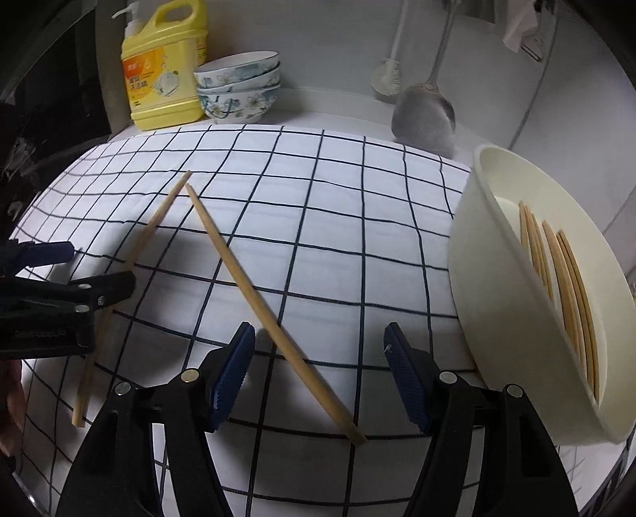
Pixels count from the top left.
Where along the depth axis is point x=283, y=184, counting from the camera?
I'd estimate 204 mm.

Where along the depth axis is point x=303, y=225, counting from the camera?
I'd estimate 177 mm.

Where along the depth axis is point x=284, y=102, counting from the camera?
I'd estimate 318 mm.

